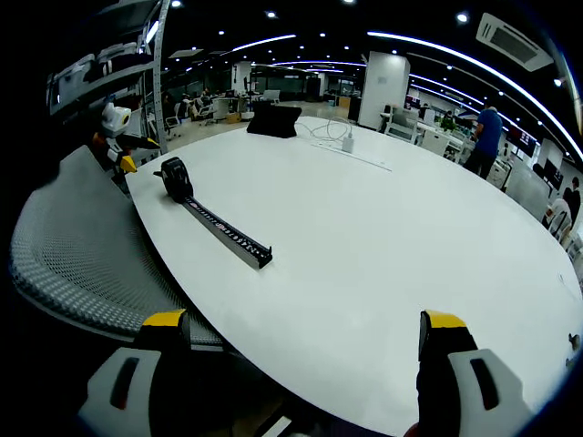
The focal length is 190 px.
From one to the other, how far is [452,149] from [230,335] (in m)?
3.280

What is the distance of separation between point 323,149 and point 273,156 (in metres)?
0.188

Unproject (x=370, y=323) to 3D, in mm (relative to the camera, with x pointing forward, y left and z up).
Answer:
(194, -84, -117)

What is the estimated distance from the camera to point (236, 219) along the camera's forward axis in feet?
1.056

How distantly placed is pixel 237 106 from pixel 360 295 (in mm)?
5673

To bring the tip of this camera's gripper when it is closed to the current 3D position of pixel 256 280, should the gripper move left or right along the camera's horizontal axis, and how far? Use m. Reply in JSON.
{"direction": "left", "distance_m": 0.057}

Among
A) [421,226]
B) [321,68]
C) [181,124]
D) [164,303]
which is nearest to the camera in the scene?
[164,303]

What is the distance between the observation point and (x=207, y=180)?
428 millimetres

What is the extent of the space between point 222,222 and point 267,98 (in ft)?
18.770

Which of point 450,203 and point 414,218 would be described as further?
point 450,203

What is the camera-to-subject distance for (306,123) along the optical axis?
39.29 inches

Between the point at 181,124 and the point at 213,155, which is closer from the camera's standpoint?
the point at 213,155

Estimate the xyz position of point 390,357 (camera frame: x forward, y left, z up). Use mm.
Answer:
(159, -102, -149)

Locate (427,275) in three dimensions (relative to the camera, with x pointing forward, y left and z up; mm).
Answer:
(248, -203, -82)

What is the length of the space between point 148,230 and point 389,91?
5692 mm

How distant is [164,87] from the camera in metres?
3.405

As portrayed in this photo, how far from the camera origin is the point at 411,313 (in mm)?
200

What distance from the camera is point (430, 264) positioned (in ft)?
0.870

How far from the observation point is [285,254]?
271mm

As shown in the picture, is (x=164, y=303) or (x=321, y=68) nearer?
(x=164, y=303)

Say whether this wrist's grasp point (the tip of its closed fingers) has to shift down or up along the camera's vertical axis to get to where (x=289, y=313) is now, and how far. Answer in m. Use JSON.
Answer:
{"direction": "down", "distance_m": 0.040}

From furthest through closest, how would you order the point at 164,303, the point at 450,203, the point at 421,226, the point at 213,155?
the point at 213,155 → the point at 450,203 → the point at 421,226 → the point at 164,303

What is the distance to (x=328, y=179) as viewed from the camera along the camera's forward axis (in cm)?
45.7

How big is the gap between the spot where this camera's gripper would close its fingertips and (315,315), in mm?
90

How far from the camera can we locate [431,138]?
216.7 cm

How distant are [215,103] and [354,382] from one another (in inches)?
227.84

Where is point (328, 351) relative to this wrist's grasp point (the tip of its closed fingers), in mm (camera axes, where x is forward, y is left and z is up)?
(43, -27, -72)
